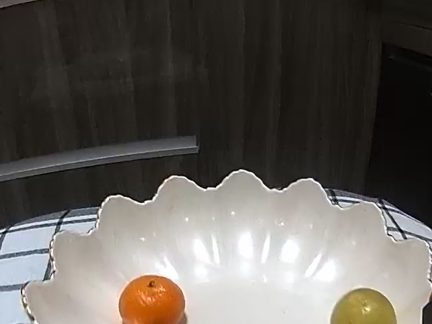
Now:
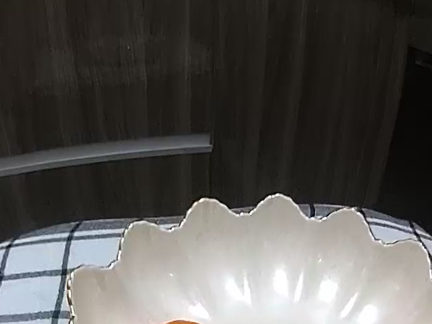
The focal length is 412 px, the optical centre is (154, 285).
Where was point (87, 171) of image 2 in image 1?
[82, 175]
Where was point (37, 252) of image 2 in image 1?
[30, 235]
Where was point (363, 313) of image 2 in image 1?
[324, 269]
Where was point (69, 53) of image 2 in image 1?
[61, 64]
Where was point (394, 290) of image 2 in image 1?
[352, 247]
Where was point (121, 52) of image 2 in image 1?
[109, 62]
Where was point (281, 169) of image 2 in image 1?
[266, 168]
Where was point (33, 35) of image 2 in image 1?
[27, 48]
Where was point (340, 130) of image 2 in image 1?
[321, 128]
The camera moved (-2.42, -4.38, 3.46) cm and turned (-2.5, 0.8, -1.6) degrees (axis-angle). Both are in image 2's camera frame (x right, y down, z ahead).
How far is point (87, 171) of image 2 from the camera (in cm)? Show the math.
Match in image 1: (82, 175)
Lens distortion: small
Corrected for the turn = (82, 175) rotated by (2.5, -0.8, 1.6) degrees = (78, 153)
Shift in y = 153 - 171 = -18 px
Pixels from centre = 153 - 285 = -132 px
Depth = (focal length * move down - pixels from centre * move ahead) / shift = (412 * (-4.38) - (-132) * 3.46) / (-18) = (-1804.56 - (-456.72)) / (-18) = -1347.84 / (-18) = 74.9 cm
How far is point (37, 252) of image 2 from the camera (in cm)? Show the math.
Match in image 1: (30, 235)
Lens distortion: too large to triangulate
Depth by eye: about 38.8 cm
